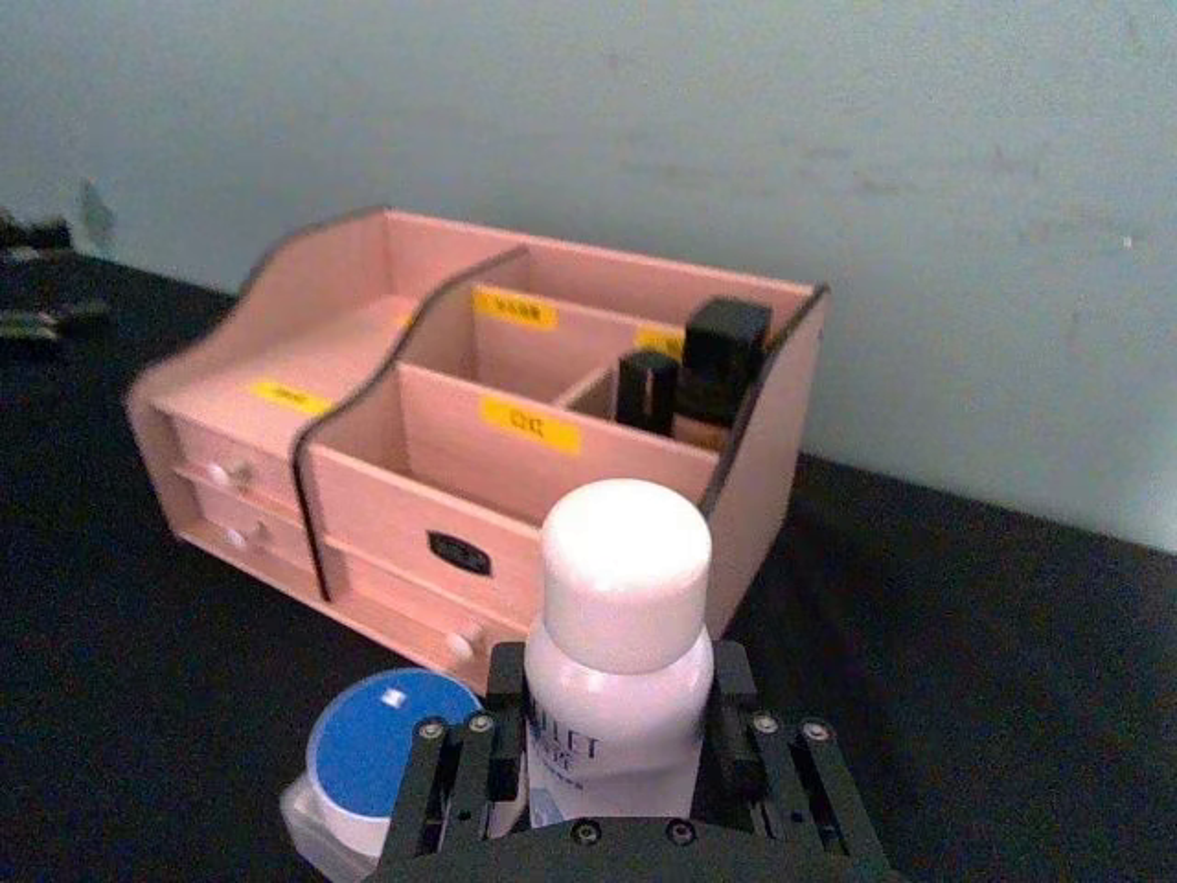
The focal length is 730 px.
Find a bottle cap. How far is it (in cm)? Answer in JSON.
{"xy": [628, 543], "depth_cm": 13.4}
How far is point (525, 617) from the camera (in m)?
0.275
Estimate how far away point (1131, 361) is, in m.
0.367
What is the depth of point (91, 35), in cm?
64.0
